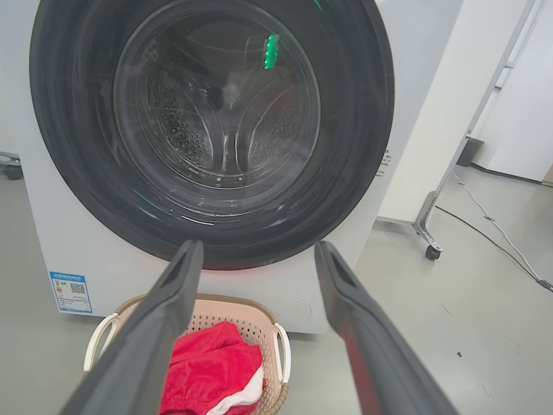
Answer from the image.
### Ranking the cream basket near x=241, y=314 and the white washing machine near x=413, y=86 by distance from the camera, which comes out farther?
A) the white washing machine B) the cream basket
B)

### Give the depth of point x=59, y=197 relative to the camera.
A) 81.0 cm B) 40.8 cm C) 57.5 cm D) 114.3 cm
B)

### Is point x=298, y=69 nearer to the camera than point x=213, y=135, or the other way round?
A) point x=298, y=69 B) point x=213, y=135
A)

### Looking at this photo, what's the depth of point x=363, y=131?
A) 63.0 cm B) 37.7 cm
B)

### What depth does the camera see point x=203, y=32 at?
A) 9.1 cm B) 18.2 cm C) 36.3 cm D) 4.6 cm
C)

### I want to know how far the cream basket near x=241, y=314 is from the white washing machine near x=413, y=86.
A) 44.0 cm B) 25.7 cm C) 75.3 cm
A)

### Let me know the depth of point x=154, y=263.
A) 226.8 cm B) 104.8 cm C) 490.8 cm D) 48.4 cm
D)

